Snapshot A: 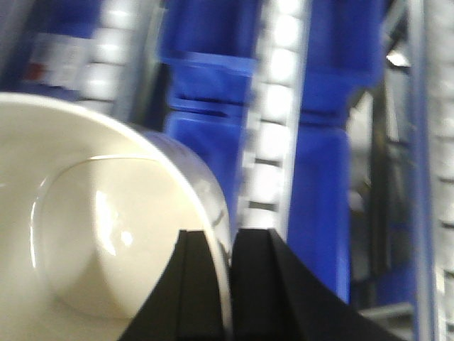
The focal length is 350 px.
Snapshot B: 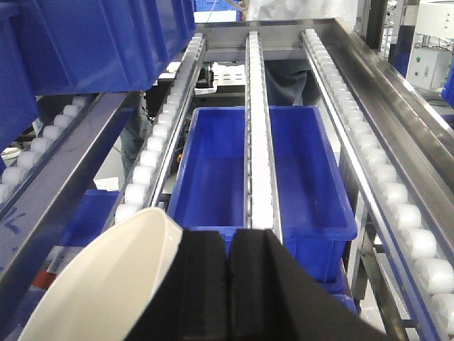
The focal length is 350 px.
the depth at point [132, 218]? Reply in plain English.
Maybe 26.7 centimetres.
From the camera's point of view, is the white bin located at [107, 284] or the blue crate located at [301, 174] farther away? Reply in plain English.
The blue crate, by depth.
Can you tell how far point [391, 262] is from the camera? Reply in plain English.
34.2 centimetres or so.
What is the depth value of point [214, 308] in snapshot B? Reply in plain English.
About 7.7 centimetres from the camera.
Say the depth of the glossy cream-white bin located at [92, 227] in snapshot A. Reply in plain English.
The depth is 16.8 centimetres.
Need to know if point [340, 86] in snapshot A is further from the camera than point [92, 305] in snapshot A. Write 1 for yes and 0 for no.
1
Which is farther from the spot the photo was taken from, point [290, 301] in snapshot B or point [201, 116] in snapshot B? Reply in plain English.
The more distant is point [201, 116] in snapshot B.
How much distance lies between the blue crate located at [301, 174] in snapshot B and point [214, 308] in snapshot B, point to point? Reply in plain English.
Just about 84.9 centimetres.
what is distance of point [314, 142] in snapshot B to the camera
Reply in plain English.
Roughly 87.5 centimetres.
